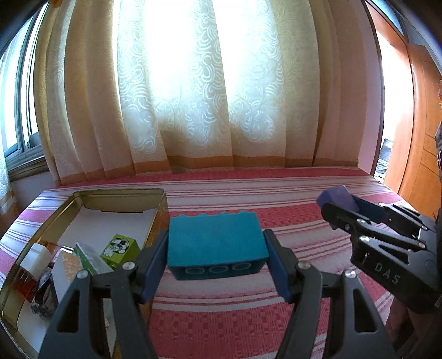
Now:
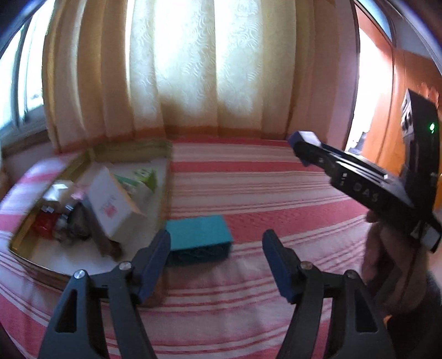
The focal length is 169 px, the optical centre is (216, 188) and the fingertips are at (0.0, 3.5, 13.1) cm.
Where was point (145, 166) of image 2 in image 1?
[135, 220]
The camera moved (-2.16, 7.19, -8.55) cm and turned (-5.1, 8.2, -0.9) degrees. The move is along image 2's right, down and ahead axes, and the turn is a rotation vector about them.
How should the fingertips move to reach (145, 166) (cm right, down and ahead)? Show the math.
Match in image 1: (135, 220)
Lens distortion: small
Without the rotation = (135, 220) rotated by (5.1, -8.2, 0.9) degrees = (104, 205)
Disparity in x = 104 - 145 = -41 px
Pixels from centre = 104 - 216 = -112 px
Depth = (focal length * move right - pixels from centre * move ahead) / disparity = (169 * (-2.16) - (-112) * (-8.55)) / (-41) = (-365.04 - 957.6) / (-41) = -1322.64 / (-41) = 32.3 cm
Right of the camera ~ -14.5 cm
Down from the camera ~ -4.7 cm
From the fingertips = (right, down, depth) - fingertips = (-14.5, -4.7, 32.3) - (0.0, 3.5, 13.1) = (-14.5, -8.2, 19.2) cm
Would closing now pinch that exact spot? no
